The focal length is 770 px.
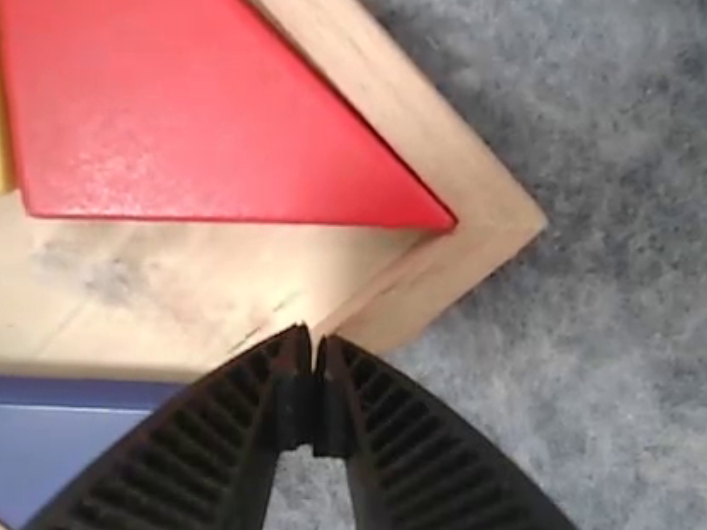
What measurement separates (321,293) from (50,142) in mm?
51

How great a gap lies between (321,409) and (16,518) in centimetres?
6.7

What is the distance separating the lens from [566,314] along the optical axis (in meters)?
0.134

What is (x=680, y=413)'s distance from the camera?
14.0 cm

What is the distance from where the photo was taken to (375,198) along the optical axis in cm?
12.0

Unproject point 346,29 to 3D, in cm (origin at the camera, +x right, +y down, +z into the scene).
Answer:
(-0.1, -3.5, 11.4)

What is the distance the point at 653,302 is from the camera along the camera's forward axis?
13.3cm

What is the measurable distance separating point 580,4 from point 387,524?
0.081 metres

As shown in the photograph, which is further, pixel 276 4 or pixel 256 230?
pixel 256 230

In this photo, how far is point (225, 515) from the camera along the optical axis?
0.294 ft

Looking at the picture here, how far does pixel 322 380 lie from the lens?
12.1cm

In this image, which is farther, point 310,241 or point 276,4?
point 310,241

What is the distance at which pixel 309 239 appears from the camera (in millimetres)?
133

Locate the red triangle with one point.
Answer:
(169, 79)

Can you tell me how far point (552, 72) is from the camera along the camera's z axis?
0.396 feet

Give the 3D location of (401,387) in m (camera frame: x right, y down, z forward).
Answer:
(0.007, 0.018, 0.112)

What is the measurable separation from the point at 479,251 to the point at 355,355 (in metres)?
0.026
